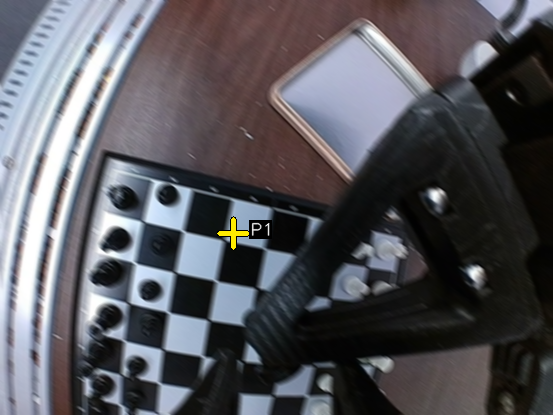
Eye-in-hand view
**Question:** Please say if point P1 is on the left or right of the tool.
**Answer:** Left.

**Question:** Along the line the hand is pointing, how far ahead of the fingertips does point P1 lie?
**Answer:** Approximately 13.0 centimeters.

